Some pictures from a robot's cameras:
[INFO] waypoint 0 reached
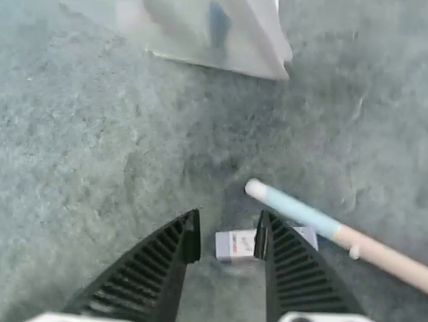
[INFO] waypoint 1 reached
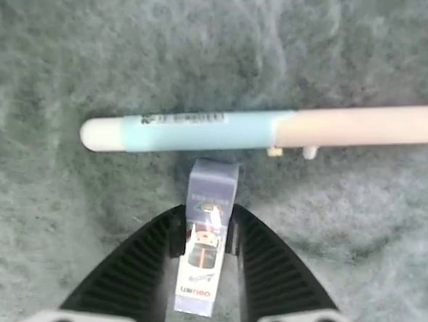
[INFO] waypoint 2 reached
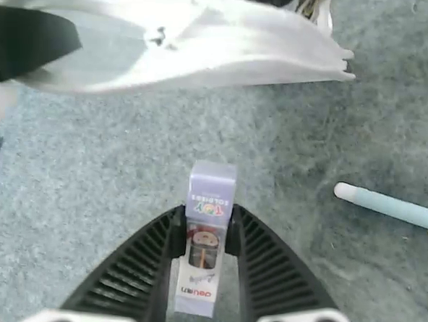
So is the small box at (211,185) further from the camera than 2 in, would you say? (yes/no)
Yes

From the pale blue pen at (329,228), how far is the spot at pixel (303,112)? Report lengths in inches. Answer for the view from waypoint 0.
About 3.6 in

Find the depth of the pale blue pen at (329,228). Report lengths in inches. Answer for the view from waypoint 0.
About 7.7 in

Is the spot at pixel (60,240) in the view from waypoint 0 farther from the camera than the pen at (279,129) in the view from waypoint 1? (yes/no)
Yes

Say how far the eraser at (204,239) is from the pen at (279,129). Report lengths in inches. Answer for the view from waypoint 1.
About 2.0 in

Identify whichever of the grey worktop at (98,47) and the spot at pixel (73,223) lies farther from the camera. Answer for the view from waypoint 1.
The spot at pixel (73,223)

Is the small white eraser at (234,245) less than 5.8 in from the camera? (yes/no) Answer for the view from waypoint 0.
No

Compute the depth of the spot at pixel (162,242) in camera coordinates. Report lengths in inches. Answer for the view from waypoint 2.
About 4.4 in

